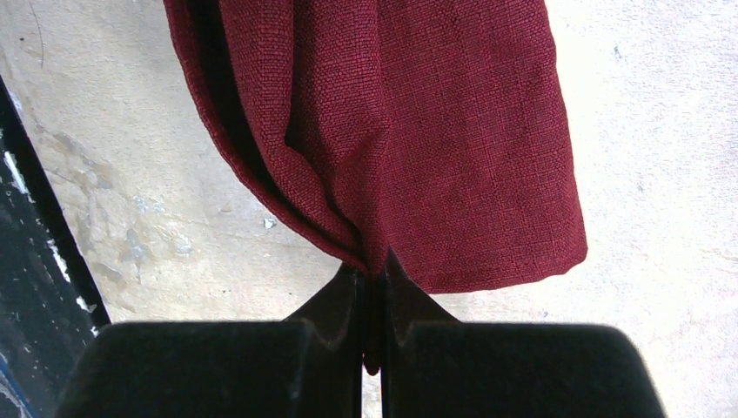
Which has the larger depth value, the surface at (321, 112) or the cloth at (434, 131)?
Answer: cloth at (434, 131)
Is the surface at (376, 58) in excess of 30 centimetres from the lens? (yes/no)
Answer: no
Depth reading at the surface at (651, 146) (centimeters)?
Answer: 14.8
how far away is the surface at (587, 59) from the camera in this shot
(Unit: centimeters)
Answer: 13.6
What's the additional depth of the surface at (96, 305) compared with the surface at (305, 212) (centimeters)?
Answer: 7.6
